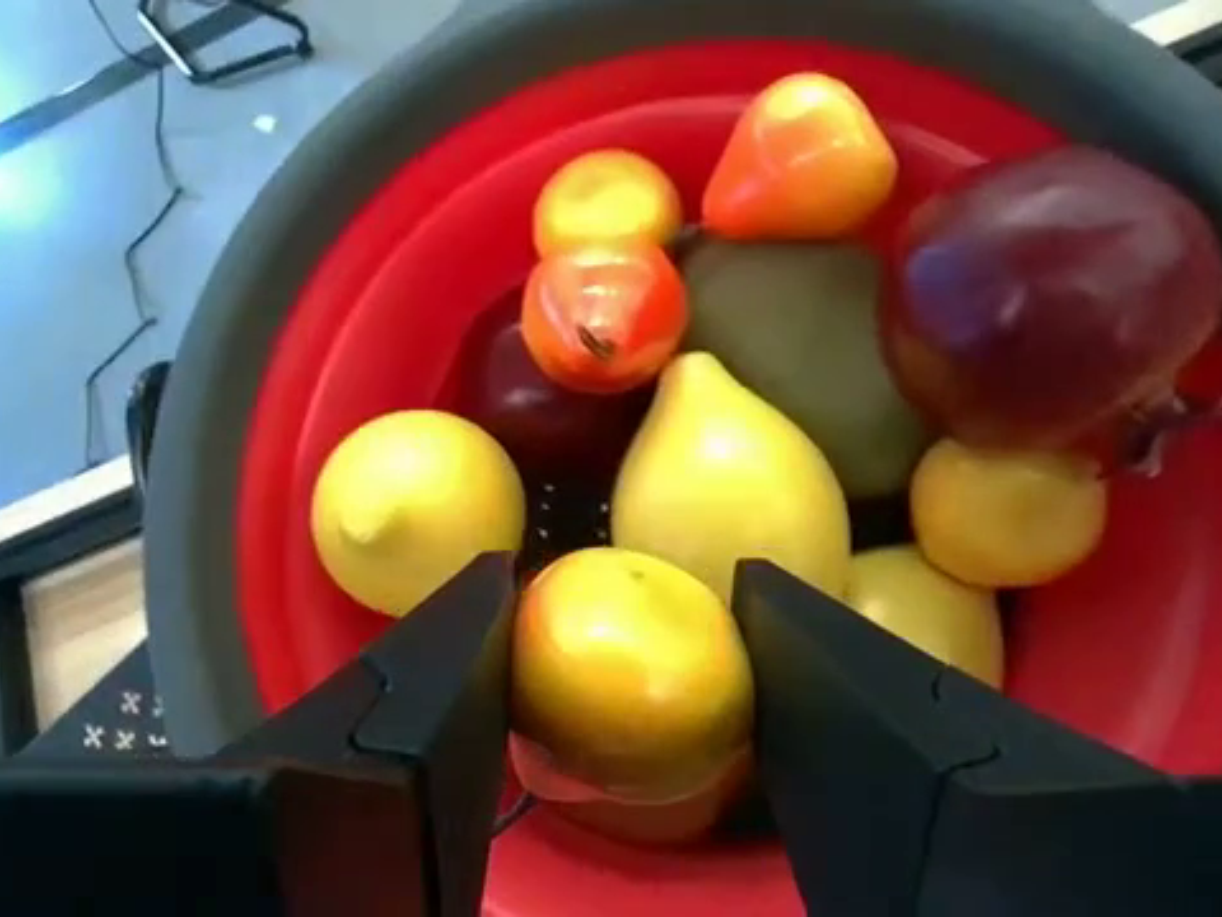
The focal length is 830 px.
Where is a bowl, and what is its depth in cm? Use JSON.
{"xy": [1179, 645], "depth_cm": 13.0}
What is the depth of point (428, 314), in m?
0.19
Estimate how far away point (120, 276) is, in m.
1.59
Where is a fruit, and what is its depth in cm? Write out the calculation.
Position in the image: (421, 497)
Endpoints: (318, 556), (499, 452)
Size in pixels = sqrt((499 - 318)^2 + (556 - 452)^2) = 209 px
Real size: about 4.1 cm
Distance = focal length * real size / size in pixels = 830 * 4.1 / 209 = 16.3 cm
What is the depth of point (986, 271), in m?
0.12
